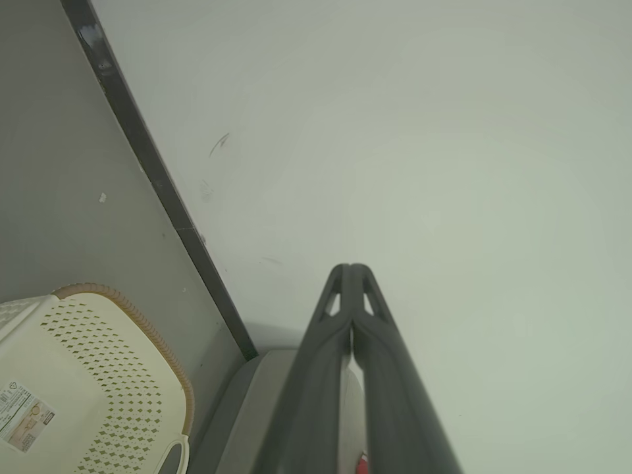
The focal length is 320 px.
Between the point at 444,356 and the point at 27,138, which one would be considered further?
the point at 444,356

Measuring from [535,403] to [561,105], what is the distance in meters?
0.677

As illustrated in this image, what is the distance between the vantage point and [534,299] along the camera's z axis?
0.547 meters

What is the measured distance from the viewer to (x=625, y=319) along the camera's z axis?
51.6cm

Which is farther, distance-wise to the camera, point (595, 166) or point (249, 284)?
point (249, 284)

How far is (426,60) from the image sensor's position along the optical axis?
1.370 feet

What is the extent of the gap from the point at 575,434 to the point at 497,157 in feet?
2.513

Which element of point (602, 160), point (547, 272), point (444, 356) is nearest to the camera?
point (602, 160)

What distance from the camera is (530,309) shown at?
56.2cm

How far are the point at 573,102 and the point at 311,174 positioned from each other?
0.403 metres

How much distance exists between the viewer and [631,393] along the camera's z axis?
600 mm

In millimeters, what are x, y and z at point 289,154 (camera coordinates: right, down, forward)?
(-43, -142, 559)

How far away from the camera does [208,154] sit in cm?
60.2

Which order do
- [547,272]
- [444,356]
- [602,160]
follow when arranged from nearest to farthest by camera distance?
[602,160]
[547,272]
[444,356]

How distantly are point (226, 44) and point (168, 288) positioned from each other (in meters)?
0.484

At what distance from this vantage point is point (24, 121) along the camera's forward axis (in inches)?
18.51

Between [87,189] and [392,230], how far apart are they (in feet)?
1.674

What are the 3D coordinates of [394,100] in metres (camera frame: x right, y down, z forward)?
(0.115, -0.201, 0.457)

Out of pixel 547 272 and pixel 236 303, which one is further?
pixel 236 303

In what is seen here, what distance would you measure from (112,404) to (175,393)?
101 millimetres

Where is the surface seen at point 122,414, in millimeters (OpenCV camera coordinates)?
(-281, 259, 498)

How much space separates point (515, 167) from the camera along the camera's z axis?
44.5 cm

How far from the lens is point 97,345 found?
46.2 centimetres
